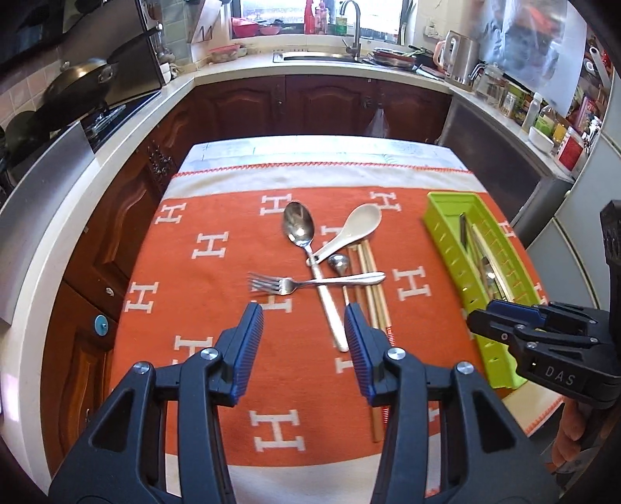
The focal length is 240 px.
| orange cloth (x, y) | 188,307 |
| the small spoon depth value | 29.1cm |
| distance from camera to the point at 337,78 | 76.3cm |
